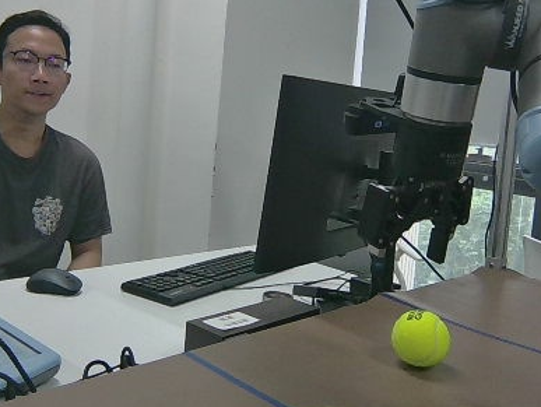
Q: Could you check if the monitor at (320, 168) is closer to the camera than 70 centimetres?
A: nope
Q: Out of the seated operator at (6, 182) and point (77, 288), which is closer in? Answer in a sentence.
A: Between the seated operator at (6, 182) and point (77, 288), the lens is nearest to point (77, 288).
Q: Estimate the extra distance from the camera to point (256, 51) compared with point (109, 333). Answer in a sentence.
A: The distance from the camera to point (256, 51) minus the distance to point (109, 333) comes out to 130 centimetres.
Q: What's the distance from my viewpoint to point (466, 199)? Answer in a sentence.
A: The distance between the lens and point (466, 199) is 70 centimetres.
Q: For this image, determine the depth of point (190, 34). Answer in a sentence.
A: Point (190, 34) has a depth from the camera of 235 centimetres.
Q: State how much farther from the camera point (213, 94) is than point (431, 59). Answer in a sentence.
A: The depth of point (213, 94) exceeds that of point (431, 59) by 170 centimetres.
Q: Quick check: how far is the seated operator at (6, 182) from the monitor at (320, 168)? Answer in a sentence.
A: From the seated operator at (6, 182) to the monitor at (320, 168) it is 85 centimetres.
